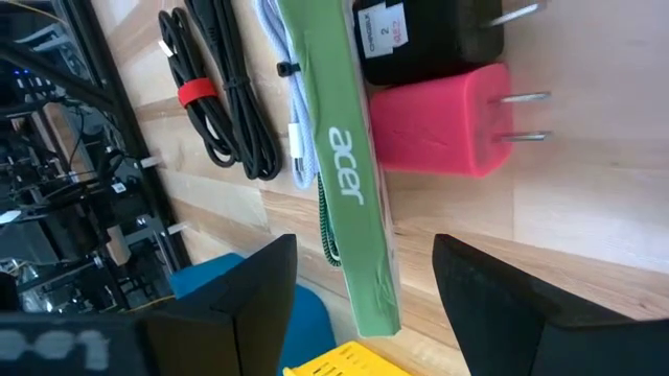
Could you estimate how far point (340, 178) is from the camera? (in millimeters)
About 95 mm.
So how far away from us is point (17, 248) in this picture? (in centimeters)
About 41.2 cm.
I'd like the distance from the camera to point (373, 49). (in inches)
About 4.5 in.
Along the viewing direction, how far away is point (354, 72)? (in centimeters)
About 8.4 cm.
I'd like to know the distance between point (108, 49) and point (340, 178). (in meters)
About 0.512 m.
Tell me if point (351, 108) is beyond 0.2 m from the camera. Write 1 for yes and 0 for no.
0
